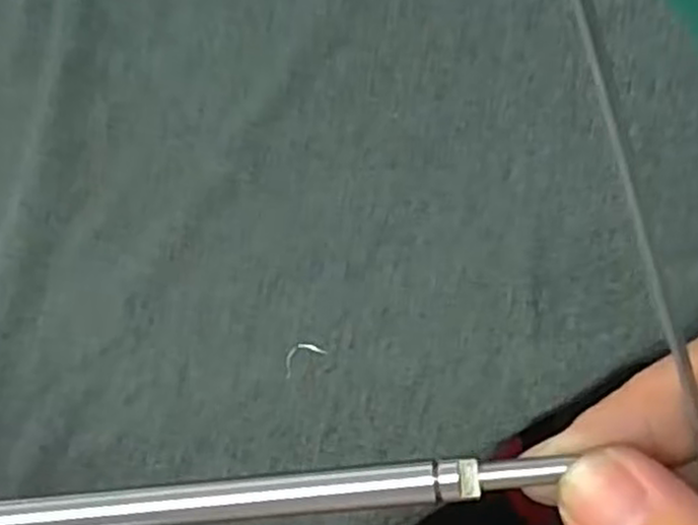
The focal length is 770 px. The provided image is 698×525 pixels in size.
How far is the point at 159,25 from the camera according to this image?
24.3cm

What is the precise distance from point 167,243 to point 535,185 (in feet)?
0.350

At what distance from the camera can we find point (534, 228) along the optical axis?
8.05 inches

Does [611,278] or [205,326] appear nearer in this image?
[611,278]

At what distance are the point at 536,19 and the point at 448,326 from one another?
0.088 metres

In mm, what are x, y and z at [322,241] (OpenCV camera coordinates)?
(-7, -6, 222)

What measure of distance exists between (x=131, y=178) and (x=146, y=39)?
43 millimetres

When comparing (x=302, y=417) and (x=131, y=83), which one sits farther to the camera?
(x=131, y=83)

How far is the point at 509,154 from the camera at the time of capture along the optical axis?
8.29 inches

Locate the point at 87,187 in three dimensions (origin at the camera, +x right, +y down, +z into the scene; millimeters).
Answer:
(-78, -22, 242)

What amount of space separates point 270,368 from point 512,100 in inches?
3.97

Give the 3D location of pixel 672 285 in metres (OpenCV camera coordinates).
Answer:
(0.084, 0.006, 0.194)

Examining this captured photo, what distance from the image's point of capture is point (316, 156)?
0.740 ft

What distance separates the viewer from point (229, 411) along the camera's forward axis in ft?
0.729

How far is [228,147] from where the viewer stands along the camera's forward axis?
0.761ft

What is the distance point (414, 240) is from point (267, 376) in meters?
0.057

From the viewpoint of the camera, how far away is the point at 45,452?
0.232 m

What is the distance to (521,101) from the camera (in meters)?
0.212

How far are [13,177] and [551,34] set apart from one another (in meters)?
0.165

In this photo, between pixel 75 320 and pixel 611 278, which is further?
pixel 75 320

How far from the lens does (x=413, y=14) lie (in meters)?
0.223
